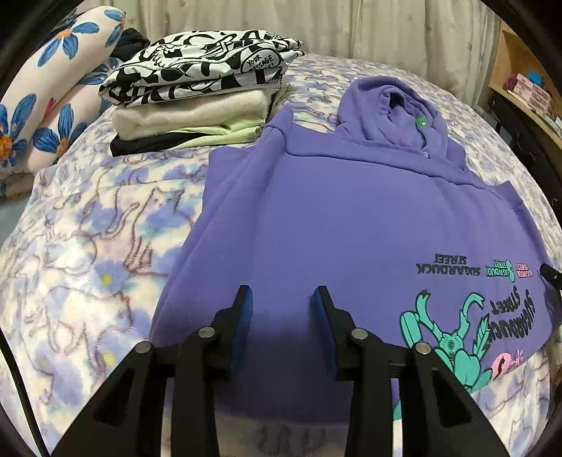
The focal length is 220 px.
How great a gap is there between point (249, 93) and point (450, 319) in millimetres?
329

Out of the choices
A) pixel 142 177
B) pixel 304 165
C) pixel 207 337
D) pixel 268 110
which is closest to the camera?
pixel 207 337

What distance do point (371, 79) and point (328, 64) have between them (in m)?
0.403

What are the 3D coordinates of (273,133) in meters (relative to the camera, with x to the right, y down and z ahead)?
(-0.006, -0.102, 0.192)

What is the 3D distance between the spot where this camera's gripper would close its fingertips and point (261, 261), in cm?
2.5

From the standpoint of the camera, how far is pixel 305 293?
128 millimetres

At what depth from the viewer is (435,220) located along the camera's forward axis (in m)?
0.162

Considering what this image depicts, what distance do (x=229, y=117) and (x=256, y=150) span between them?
0.454 feet

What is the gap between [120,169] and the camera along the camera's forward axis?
0.244 meters

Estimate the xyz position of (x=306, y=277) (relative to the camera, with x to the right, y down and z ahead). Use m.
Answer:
(0.017, 0.024, 0.134)

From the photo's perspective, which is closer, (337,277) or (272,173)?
(337,277)

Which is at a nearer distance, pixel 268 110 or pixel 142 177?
pixel 142 177

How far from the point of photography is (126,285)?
0.480ft

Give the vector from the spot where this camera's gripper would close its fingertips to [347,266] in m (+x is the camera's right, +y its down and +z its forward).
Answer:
(0.045, -0.017, 0.009)

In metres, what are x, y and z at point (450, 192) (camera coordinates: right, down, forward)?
(0.186, -0.051, 0.179)

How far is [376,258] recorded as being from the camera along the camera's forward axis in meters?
0.143

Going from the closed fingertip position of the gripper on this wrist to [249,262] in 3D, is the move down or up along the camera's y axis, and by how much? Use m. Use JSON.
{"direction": "up", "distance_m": 0.020}

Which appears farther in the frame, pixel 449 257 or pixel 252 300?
pixel 449 257

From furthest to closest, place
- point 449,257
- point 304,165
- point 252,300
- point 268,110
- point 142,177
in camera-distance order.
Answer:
point 268,110 → point 142,177 → point 304,165 → point 449,257 → point 252,300

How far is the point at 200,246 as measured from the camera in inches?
4.88

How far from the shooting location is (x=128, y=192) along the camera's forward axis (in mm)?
208

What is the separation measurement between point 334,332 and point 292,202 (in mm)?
111

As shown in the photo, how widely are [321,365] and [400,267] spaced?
0.088 m

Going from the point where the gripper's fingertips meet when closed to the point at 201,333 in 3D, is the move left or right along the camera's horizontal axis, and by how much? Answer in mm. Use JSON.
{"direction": "left", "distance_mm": 31}

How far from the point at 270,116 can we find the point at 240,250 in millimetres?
289

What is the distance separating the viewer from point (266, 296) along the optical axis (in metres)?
0.126

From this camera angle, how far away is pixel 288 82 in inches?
16.76
